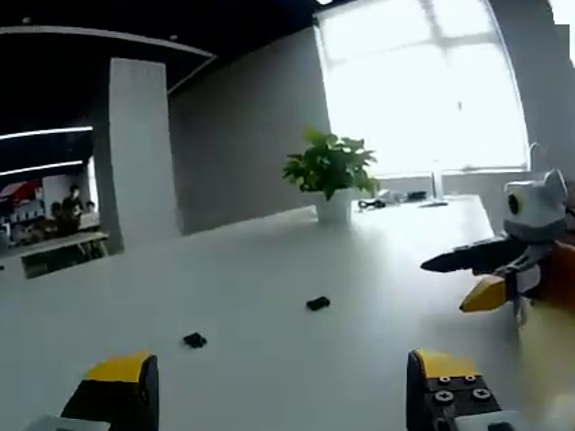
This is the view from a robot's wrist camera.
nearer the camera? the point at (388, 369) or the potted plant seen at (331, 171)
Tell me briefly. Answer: Closer: the point at (388, 369)
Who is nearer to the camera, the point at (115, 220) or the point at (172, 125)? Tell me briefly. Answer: The point at (115, 220) is nearer the lens.
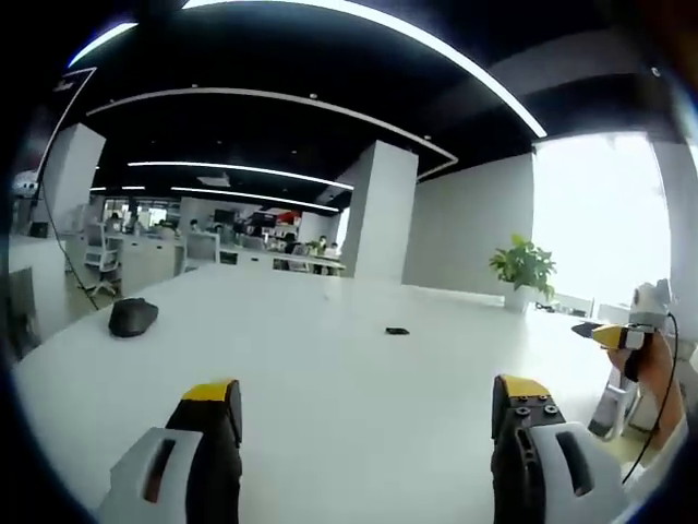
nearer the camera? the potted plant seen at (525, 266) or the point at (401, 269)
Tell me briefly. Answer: Closer: the potted plant seen at (525, 266)
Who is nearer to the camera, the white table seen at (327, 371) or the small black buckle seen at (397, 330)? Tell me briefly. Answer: The white table is nearer the lens.
